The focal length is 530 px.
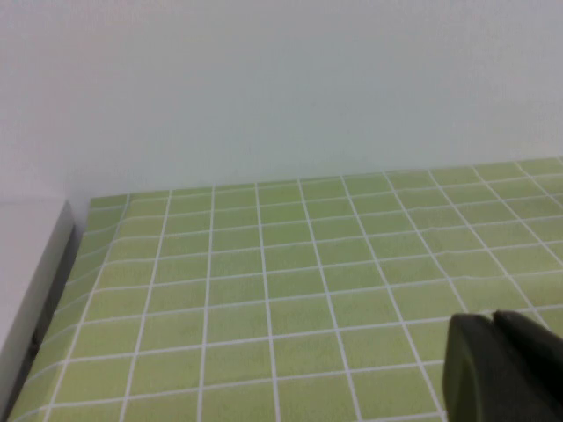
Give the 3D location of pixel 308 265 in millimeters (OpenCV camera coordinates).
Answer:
(25, 48, 520)

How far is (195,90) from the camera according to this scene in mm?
591

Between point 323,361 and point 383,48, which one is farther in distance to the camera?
point 383,48

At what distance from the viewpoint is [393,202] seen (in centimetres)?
61.2

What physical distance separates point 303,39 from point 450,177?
0.805 feet

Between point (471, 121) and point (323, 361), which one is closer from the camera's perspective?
point (323, 361)

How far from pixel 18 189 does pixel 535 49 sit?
61.1 cm

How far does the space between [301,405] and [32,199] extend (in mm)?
446

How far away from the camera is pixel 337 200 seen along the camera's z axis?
626mm

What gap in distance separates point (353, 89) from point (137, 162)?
26.6cm

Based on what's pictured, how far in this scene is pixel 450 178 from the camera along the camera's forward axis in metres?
0.652

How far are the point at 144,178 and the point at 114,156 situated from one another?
42 mm

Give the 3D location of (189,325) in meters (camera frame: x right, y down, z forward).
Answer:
(-0.079, 0.093, 0.458)

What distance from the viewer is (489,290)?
0.469 m

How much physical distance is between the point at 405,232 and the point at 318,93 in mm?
186

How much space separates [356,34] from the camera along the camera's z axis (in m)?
0.572

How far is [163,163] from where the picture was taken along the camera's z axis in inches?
25.20

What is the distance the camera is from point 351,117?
0.623 metres

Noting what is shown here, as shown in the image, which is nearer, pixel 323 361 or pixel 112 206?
pixel 323 361

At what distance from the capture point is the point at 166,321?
465mm

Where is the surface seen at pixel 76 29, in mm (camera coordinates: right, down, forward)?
(-208, -190, 545)
